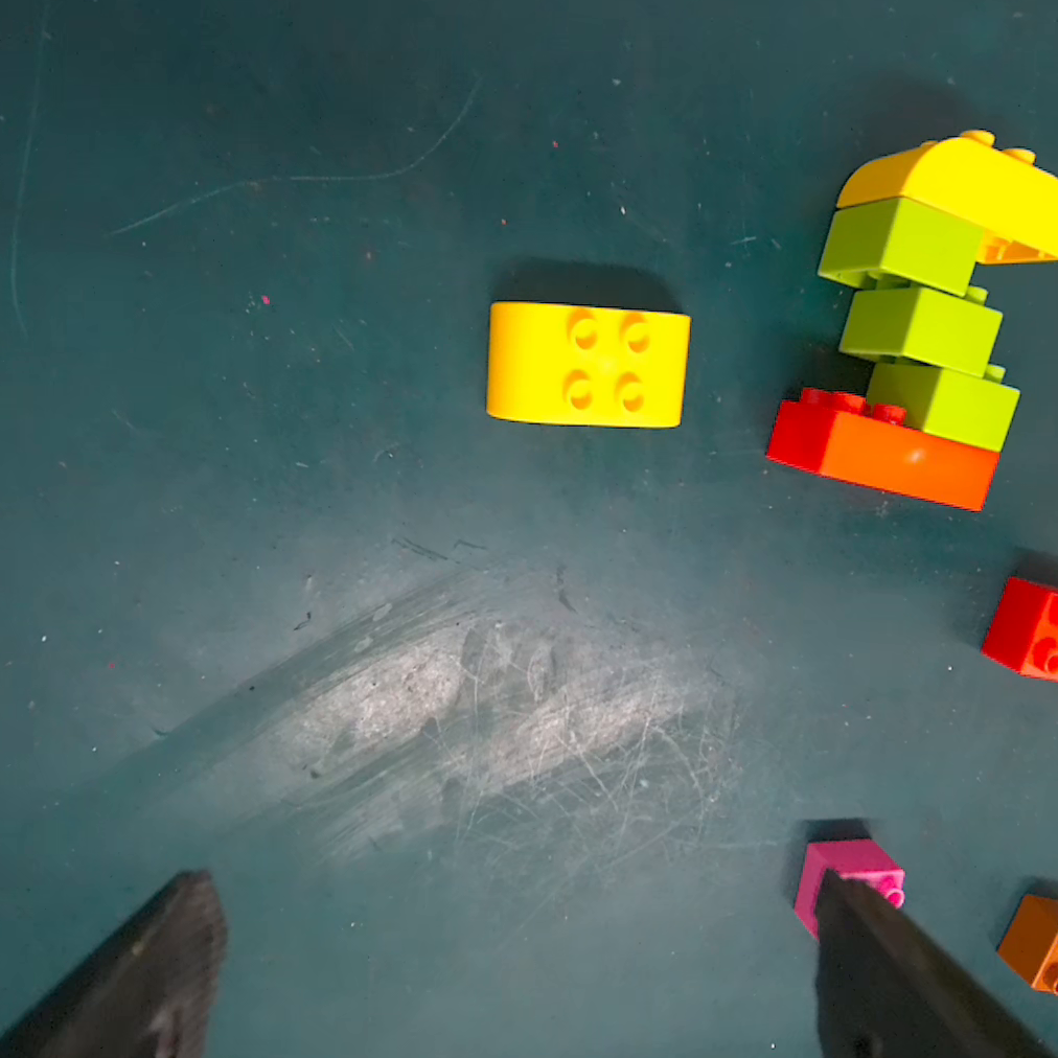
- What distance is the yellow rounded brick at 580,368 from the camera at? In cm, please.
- 20.4 cm.
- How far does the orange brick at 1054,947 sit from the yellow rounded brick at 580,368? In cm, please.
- 32.8 cm.
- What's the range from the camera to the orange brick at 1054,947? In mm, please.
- 312 mm.
